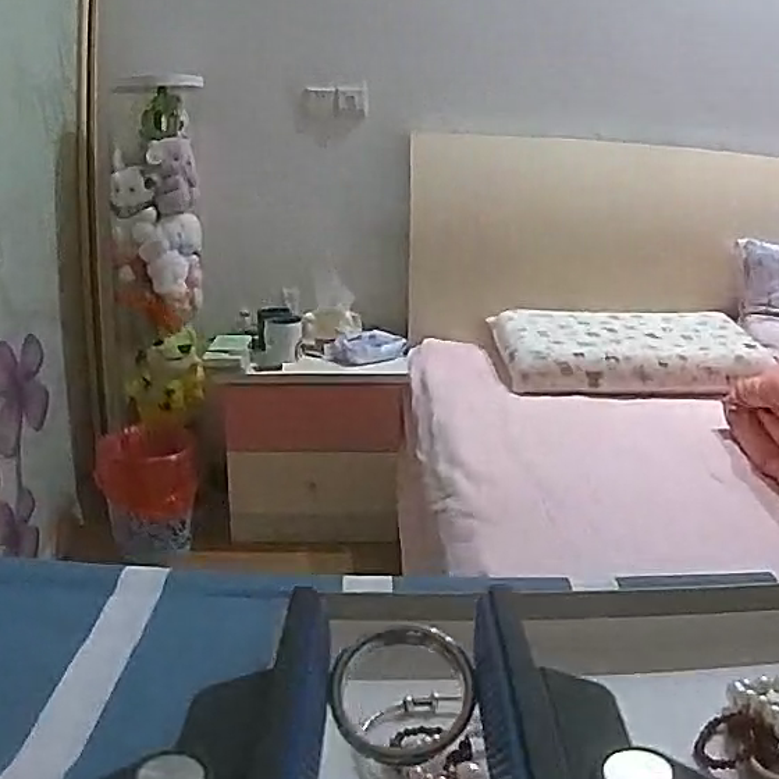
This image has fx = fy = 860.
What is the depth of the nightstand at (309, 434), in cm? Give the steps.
Physical size ≈ 46.1 cm
Endpoints: (307, 359), (312, 542)
Size in the image = √((312 − 307)² + (542 − 359)²) = 183 px
Distance from the camera = focal length × physical size ÷ size in the image = 860 × 46.1 ÷ 183 = 216.6 cm
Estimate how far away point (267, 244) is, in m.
2.251
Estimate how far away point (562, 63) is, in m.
2.153
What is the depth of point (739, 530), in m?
1.240
